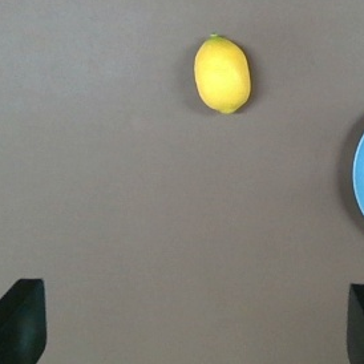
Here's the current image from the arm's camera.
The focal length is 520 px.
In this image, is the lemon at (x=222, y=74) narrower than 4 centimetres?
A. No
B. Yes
A
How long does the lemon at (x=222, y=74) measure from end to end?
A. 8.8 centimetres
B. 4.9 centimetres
A
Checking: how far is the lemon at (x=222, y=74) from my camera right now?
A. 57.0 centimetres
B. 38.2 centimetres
A
